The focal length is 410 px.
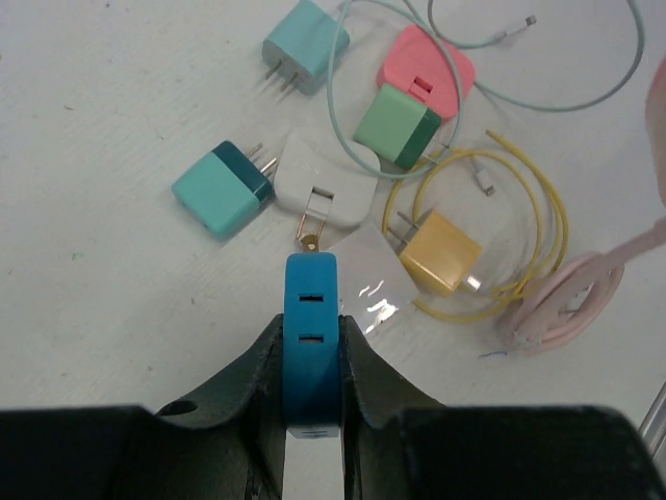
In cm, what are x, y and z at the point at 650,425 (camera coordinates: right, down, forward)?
(24.5, 13.5, 31.6)

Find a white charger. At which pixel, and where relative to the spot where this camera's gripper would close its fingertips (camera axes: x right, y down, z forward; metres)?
(325, 179), offset (-0.001, -0.072, 0.112)

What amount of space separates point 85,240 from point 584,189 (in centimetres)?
36.8

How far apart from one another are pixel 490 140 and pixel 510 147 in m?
0.016

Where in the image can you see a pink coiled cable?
(567, 302)

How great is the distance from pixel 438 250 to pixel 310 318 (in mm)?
157

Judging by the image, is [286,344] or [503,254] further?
[503,254]

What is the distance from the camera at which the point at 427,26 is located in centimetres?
29.9

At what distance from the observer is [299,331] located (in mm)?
117

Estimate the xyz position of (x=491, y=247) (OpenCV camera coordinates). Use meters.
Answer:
(0.114, -0.004, 0.303)

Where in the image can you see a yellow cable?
(562, 220)

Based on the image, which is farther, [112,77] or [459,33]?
[459,33]

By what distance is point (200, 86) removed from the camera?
0.263 meters

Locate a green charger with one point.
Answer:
[394,125]

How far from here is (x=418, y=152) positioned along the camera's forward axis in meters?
0.267

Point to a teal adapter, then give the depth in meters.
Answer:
[220, 188], 0.232 meters

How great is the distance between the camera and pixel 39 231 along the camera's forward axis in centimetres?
22.6

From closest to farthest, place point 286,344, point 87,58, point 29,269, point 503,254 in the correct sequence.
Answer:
point 286,344
point 29,269
point 87,58
point 503,254

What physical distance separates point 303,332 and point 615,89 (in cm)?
39.4

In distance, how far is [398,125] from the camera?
260mm

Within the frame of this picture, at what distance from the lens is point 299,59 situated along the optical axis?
25.6cm

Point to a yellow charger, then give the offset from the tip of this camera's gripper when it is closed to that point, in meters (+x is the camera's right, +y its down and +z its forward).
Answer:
(440, 250), offset (0.072, -0.026, 0.109)

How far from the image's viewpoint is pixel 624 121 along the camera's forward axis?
0.358m
